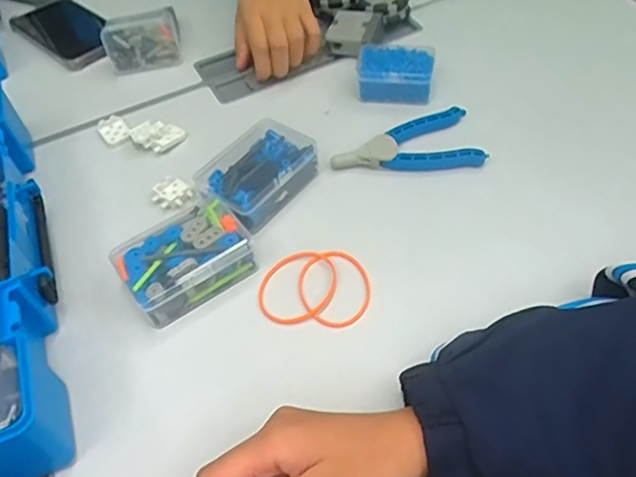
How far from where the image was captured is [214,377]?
0.417 meters

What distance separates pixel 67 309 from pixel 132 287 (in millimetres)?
75

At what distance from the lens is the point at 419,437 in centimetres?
30.9

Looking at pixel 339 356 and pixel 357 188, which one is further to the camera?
pixel 357 188

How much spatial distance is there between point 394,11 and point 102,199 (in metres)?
0.363

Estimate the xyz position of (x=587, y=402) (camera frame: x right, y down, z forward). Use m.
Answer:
(0.148, 0.090, 0.315)

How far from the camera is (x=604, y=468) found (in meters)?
0.294

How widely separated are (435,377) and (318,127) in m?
0.307

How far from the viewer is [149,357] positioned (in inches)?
16.97

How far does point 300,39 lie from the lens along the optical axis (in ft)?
1.888

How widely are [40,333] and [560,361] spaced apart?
344 millimetres

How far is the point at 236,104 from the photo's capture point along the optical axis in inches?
23.42

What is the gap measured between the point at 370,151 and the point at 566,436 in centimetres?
28.5

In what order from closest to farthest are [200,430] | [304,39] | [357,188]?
[200,430]
[357,188]
[304,39]

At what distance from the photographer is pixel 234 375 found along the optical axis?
16.46 inches

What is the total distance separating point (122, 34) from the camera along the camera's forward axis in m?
0.626

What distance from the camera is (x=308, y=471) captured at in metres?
0.297

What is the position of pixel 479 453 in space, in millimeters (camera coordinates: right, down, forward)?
(86, 114, 306)

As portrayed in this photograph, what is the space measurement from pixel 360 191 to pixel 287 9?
20.9 centimetres

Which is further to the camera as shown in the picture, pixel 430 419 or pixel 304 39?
pixel 304 39

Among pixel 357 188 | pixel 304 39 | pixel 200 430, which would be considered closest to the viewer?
pixel 200 430

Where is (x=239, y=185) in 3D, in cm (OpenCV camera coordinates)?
(-6.4, -4.3, 47.7)

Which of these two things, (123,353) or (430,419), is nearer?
(430,419)
